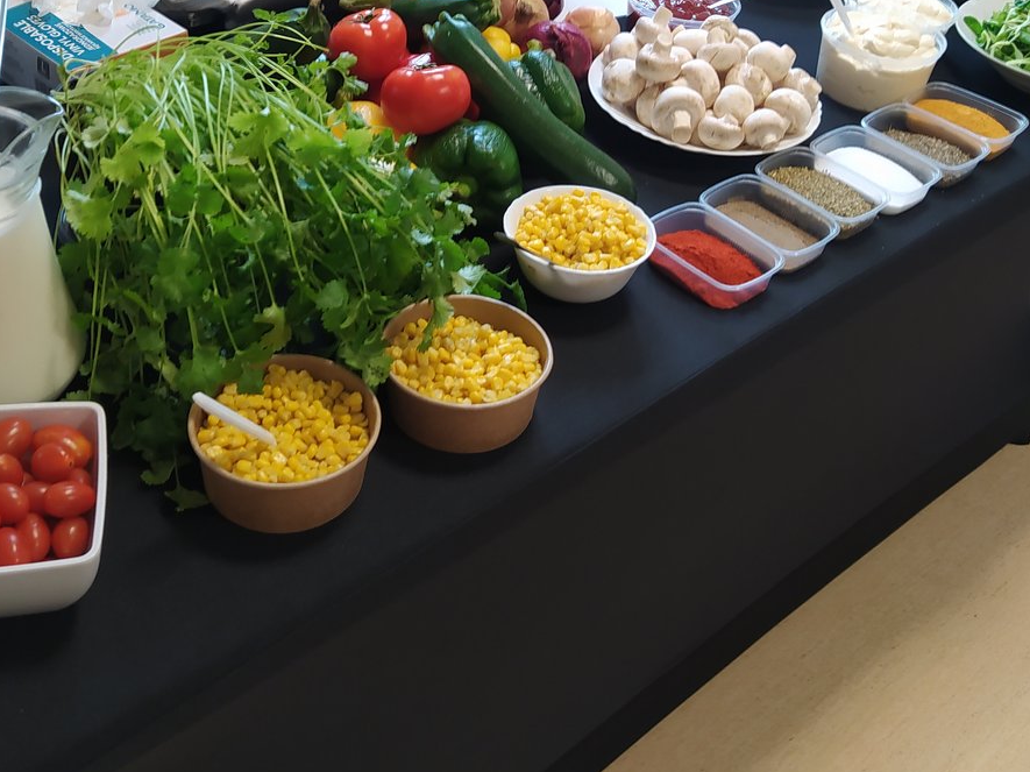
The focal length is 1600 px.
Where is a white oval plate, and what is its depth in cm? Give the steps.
Location: (689, 148)
Endpoints: (589, 92), (795, 148)
Apparent size = sqrt((795 - 589)**2 + (148 - 92)**2) = 213 px
Actual size ~ 21.7 cm
Distance = focal length * actual size / apparent size = 1600 * 21.7 / 213 = 163.0 cm
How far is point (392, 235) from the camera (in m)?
1.236
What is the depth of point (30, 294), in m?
1.176
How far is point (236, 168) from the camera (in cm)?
122.3
